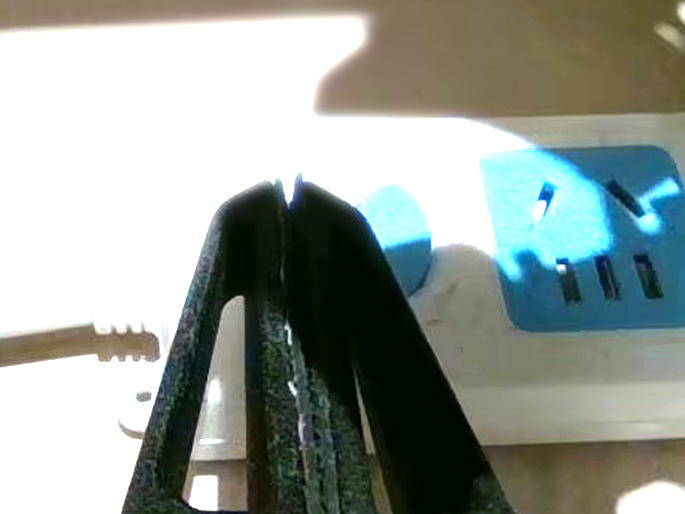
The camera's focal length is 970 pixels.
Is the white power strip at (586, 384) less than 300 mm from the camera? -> Yes.
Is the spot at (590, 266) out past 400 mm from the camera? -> No.
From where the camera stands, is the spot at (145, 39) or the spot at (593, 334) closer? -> spot at (593, 334)
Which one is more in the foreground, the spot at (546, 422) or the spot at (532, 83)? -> spot at (546, 422)
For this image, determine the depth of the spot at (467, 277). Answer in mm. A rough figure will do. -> 158
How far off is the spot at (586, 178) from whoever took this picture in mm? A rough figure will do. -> 168
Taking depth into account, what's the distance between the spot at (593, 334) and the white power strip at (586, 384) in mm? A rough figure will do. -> 8
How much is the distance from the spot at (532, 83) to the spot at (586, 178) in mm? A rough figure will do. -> 66
